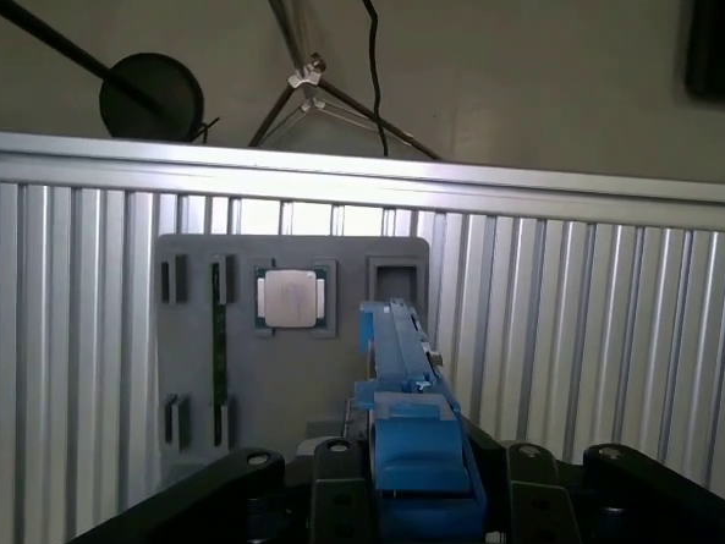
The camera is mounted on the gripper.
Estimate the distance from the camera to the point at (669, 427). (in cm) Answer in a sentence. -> Looking through the camera, the point at (669, 427) is about 39.1 centimeters away.
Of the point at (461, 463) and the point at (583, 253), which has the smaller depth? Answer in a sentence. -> Comparing the point at (461, 463) and the point at (583, 253), the smaller distance from the camera belongs to the point at (461, 463).
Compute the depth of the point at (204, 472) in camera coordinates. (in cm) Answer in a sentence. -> The camera sees the point at (204, 472) at a depth of 9.2 centimeters.
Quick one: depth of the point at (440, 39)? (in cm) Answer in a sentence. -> Relative to the camera, the point at (440, 39) sits at a depth of 115.9 centimeters.
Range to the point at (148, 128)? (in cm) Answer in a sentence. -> In this image, the depth of the point at (148, 128) is roughly 114.0 centimeters.
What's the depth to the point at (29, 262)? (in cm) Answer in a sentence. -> The point at (29, 262) is at a depth of 36.6 centimeters.
